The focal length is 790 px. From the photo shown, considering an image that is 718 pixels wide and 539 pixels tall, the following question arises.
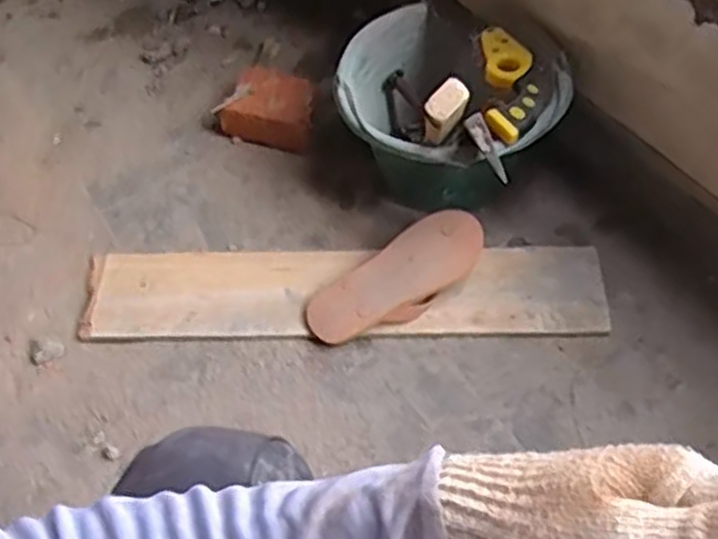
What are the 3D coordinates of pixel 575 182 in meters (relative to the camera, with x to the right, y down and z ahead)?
(0.274, -0.108, 1.012)

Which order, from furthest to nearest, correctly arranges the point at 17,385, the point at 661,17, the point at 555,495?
1. the point at 17,385
2. the point at 661,17
3. the point at 555,495

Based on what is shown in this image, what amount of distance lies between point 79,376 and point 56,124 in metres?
0.46

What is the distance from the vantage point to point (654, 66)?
2.804 feet

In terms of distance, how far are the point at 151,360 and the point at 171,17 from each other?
666mm

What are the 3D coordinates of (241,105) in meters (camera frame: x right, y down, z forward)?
(-0.163, -0.222, 1.089)

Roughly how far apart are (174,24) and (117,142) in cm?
27.2

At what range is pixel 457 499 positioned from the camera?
0.32 m

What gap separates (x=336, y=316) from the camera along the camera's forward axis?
90.2cm

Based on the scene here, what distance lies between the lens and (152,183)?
1.09 meters

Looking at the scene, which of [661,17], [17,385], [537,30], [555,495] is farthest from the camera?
[537,30]

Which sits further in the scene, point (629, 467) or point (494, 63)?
point (494, 63)

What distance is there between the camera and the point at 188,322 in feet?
3.05

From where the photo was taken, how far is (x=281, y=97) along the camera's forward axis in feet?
3.56

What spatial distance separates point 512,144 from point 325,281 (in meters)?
0.27

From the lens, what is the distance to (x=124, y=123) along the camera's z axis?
3.854ft

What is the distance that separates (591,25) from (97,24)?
795mm

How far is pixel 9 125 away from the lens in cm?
118.3

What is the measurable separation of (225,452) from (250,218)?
624mm

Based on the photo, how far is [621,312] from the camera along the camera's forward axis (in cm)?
90.3

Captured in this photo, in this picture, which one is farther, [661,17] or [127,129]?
[127,129]

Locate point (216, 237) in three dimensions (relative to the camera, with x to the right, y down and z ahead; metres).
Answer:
(-0.186, -0.040, 1.024)
